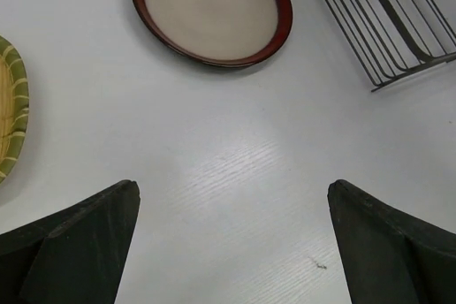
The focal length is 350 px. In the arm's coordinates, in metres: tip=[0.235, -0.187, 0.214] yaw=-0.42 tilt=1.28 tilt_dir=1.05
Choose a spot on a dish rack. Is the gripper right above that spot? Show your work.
Dish rack: pixel (408, 37)
Spot straight below the gripper: (178, 239)
Error right in the picture ≈ 0.245 m
Error up in the picture ≈ 0.229 m
Picture right, in the arm's axes = (cos(yaw), sin(yaw)) = (cos(-0.42), sin(-0.42)) = (0.913, -0.408)
Picture up, in the arm's axes = (-sin(yaw), cos(yaw)) = (0.408, 0.913)
Move = error right × picture right + error up × picture up = 0.245 × (0.913, -0.408) + 0.229 × (0.408, 0.913) = (0.317, 0.109) m
New position = tip + move = (0.235, -0.187) + (0.317, 0.109) = (0.552, -0.078) m
Distance to move = √(0.317² + 0.109²) = 0.335 m
Lined up (within 0.02 m)? 0.335 ≥ 0.02, so no
